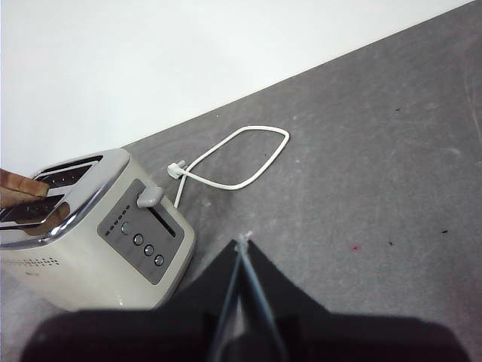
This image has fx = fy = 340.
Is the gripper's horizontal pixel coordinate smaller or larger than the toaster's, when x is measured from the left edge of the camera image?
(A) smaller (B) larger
B

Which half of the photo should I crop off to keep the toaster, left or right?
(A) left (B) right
B

